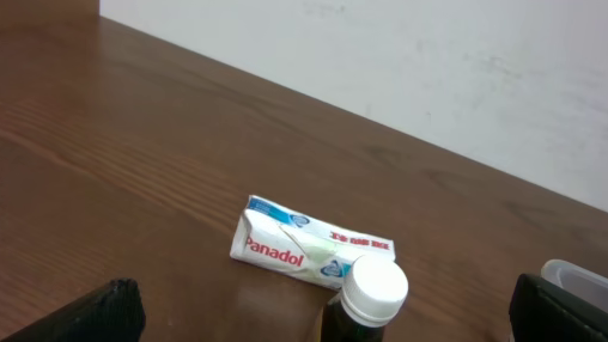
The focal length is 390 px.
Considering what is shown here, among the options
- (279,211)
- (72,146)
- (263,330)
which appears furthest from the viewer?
(72,146)

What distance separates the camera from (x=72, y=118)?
1.386 feet

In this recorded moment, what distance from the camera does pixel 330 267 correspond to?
30.6 cm

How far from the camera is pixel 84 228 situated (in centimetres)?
30.9

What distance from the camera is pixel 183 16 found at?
0.644 meters

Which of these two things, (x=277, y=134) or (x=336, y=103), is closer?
(x=277, y=134)

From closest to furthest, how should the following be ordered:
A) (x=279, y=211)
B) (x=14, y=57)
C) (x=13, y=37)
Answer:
(x=279, y=211) < (x=14, y=57) < (x=13, y=37)

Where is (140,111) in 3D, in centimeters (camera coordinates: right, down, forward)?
(-19.5, -7.1, 46.9)

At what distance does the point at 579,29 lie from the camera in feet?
1.576

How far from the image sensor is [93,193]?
34.2cm

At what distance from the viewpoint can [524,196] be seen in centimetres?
54.9

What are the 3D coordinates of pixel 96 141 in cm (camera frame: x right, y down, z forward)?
(-21.1, -3.0, 40.1)

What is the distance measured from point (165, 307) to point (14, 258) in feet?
0.357

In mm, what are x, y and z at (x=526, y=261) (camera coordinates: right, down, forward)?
(247, 100, 424)

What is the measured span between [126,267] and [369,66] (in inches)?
17.38

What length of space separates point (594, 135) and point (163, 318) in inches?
23.36

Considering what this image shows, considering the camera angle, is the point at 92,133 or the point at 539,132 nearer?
the point at 92,133

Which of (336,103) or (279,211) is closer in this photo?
(279,211)

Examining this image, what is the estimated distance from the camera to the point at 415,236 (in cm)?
41.0

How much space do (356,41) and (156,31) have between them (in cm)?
35.2

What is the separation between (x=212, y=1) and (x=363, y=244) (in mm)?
492

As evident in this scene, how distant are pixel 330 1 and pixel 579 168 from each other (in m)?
0.445

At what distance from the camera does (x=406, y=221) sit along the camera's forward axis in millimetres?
426
